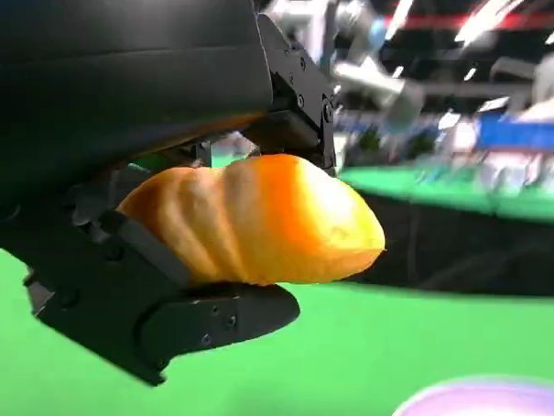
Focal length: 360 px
Question: point (477,353) further than 0.7 m from cam
(yes/no)
Answer: no

Question: Which is closer: point (283,394), point (387,336)?
Answer: point (283,394)

Question: quick q: point (483,313) farther from cam than point (31,373)? (yes/no)
Answer: yes

Question: what depth is point (355,75) at
Answer: approx. 1.296 m

Question: What's the distance from my viewpoint to point (73,402)?
Answer: approx. 0.226 m

Question: How distant is point (31,373) from point (283,394)?
Answer: approx. 0.180 m

